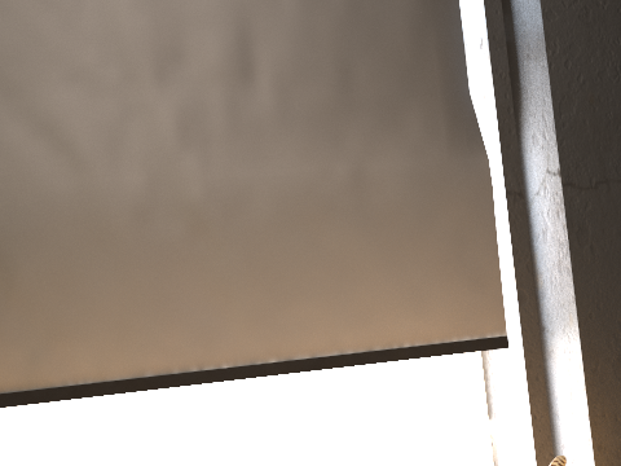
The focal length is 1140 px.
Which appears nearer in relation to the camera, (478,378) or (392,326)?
(392,326)

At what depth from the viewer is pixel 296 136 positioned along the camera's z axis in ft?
8.79

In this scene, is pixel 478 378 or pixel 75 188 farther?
pixel 478 378

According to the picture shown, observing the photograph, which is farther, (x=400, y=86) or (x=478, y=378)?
(x=478, y=378)

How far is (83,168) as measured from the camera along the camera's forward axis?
101 inches

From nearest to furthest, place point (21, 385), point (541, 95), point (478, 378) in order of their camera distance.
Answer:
point (21, 385), point (541, 95), point (478, 378)

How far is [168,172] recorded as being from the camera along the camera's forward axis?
2.60m

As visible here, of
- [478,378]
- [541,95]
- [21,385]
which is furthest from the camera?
[478,378]

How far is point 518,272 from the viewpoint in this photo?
2.76 m

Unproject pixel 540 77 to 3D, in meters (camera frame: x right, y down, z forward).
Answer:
(0.54, -0.37, 2.65)

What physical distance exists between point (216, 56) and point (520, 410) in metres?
1.12

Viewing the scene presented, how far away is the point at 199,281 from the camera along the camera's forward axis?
2588 millimetres

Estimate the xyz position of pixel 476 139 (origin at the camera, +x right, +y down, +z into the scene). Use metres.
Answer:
(0.41, -0.23, 2.79)

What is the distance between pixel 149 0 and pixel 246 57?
0.81 ft

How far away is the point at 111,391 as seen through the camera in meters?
2.52

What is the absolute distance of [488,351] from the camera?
9.72 ft

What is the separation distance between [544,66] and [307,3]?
1.90 feet

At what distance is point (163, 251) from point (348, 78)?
1.97ft

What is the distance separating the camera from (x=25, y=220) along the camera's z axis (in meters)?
2.52

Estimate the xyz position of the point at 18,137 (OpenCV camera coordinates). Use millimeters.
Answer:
(-616, -202, 2539)

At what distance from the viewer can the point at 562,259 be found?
2.61 metres

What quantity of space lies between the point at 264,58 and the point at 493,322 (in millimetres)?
828

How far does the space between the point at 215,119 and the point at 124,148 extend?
0.21 meters
